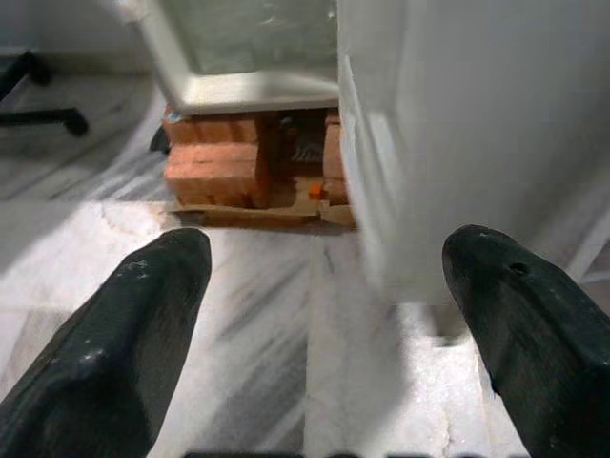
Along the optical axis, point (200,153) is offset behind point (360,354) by 11.2 cm.
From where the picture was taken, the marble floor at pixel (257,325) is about 76.2 cm away.
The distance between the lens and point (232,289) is 80.5 cm.
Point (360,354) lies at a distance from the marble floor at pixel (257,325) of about 20.6 cm.
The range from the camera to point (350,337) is 73.4 cm.
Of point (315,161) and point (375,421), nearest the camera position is point (375,421).
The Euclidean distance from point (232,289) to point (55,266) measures 42.2 cm.
